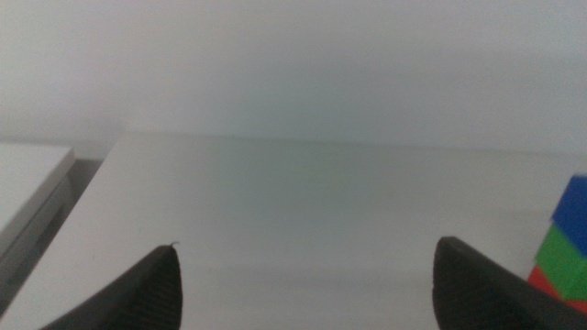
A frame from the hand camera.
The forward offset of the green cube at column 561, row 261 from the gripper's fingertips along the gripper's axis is 7.4 inches.
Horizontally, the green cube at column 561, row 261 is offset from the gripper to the right.
